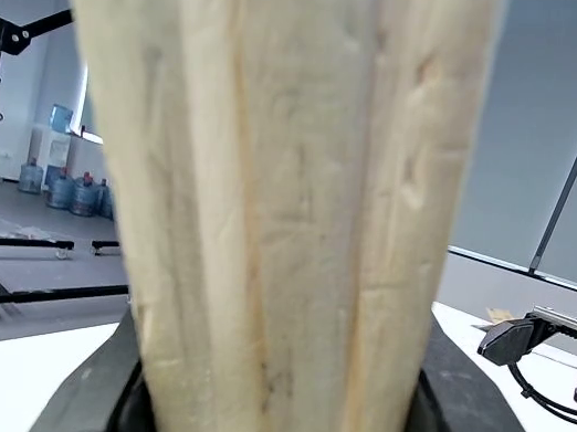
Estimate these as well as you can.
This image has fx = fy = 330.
In this picture, how far from the camera is point (x=159, y=415), in centimetres? Leave out the unit.
5.6
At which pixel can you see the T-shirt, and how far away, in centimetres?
T-shirt not found
camera to the held leg seen at (x=289, y=188) distance pls
In centimetres, please. Leave out the unit.
4.8
distance from camera to point (x=29, y=341), in centimetres? Leave out the unit.
35.5
